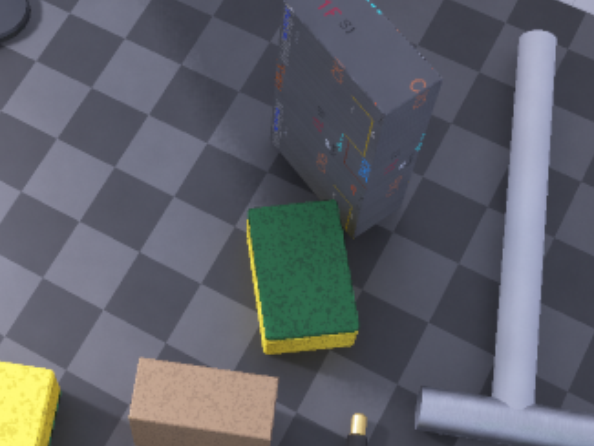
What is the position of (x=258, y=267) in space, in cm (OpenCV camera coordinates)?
(-2.4, 2.8, 75.9)

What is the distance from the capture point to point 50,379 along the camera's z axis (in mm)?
713

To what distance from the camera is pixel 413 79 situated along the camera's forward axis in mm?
668

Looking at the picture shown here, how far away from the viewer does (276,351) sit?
0.766 meters

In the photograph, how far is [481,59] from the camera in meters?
0.871

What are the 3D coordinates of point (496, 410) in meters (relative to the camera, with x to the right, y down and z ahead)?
(0.116, 0.110, 0.738)

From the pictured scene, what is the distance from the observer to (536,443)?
73.9cm

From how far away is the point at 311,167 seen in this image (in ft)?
2.610

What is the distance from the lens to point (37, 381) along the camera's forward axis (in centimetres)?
71.1

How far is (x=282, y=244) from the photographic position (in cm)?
76.7

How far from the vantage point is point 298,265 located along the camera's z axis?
0.761 metres
